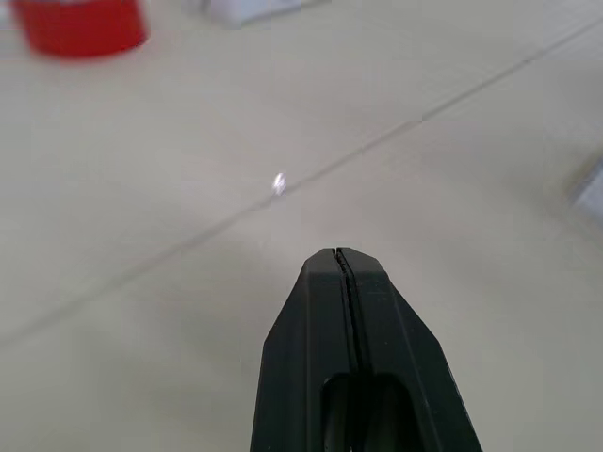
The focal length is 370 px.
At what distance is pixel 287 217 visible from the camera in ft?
0.589

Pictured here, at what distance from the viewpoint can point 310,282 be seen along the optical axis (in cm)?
7.4

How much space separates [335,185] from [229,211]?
2.26 inches

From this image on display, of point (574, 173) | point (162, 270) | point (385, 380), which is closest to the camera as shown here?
point (385, 380)

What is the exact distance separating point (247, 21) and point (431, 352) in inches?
12.70

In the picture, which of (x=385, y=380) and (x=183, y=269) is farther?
(x=183, y=269)

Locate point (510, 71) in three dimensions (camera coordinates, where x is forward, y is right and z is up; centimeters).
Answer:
(29.6, 16.8, 12.7)

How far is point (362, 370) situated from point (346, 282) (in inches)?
0.77

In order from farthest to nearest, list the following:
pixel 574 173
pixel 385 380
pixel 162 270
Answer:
1. pixel 574 173
2. pixel 162 270
3. pixel 385 380

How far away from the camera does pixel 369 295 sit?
69 mm

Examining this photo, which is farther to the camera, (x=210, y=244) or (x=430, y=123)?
(x=430, y=123)

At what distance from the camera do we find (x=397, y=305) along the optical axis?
0.222ft

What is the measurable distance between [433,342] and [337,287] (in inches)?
0.77

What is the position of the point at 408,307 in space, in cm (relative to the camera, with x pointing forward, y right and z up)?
(6.9, 2.0, -1.5)

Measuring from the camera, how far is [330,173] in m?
0.202

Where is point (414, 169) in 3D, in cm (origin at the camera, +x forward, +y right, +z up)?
(20.9, 6.3, 3.3)

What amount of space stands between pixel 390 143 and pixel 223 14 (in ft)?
0.654

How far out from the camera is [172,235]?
0.167m

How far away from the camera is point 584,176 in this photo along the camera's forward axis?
217 mm

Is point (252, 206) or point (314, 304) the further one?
point (252, 206)

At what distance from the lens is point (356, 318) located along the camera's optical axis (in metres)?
0.065

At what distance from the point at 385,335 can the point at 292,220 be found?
0.119m

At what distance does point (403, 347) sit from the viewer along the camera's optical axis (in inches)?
2.38
